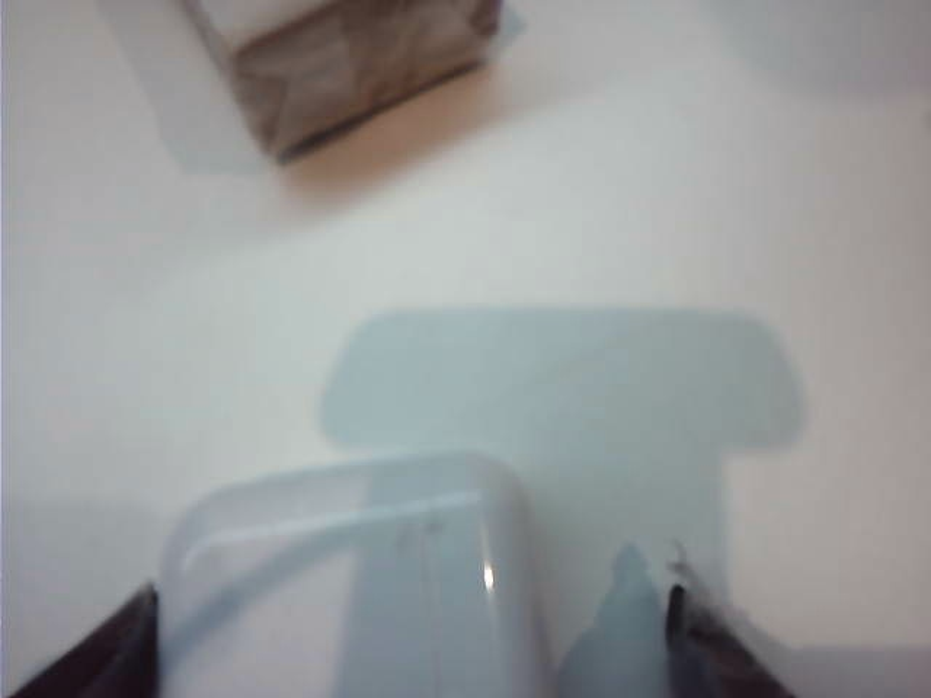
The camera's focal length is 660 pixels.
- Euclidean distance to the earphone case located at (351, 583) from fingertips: 0.4 in
